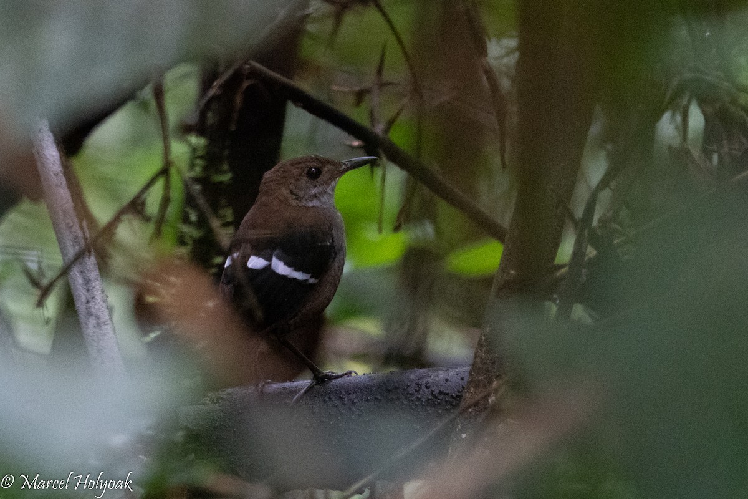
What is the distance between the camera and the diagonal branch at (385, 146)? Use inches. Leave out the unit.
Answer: 21
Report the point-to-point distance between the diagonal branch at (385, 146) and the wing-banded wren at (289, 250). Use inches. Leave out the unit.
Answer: 3
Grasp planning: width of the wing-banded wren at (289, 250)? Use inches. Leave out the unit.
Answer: 2
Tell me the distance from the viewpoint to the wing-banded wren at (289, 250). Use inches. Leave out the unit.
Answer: 21
